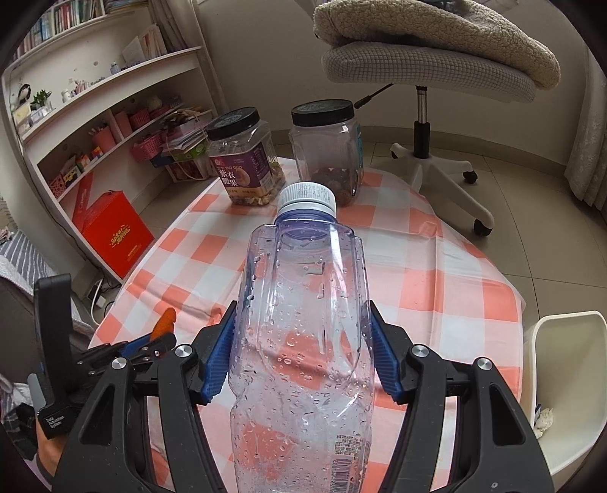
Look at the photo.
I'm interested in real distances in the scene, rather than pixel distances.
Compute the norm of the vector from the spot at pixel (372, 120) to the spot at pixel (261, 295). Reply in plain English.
The distance is about 47.5 inches.
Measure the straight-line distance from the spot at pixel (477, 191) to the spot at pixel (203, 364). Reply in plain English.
Looks like 38.8 inches.
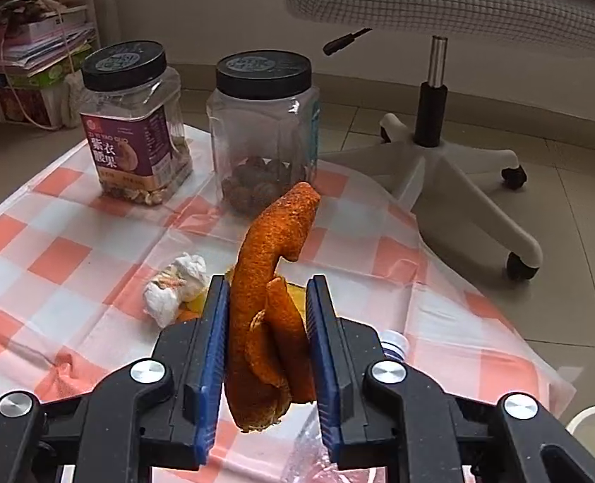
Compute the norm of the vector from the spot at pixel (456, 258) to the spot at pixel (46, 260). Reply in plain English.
The distance is about 26.6 inches.
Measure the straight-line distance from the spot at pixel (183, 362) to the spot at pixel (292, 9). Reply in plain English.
Looks like 18.1 inches.
